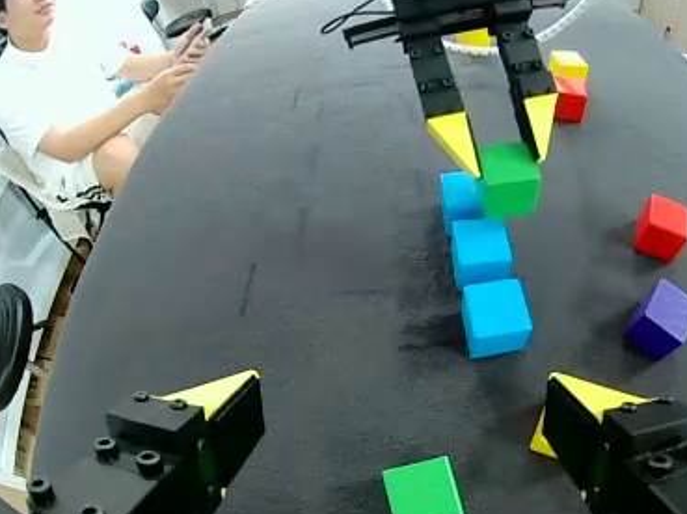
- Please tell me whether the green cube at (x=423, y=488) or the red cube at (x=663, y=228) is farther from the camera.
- The red cube, I'd say.
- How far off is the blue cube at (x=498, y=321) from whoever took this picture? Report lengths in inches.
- Its depth is about 7.4 inches.
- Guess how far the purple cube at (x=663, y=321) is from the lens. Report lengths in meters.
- The depth is 0.175 meters.
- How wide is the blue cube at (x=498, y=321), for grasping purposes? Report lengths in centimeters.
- Around 3.4 centimeters across.
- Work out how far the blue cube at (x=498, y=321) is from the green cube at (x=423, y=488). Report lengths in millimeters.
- 89 millimeters or so.
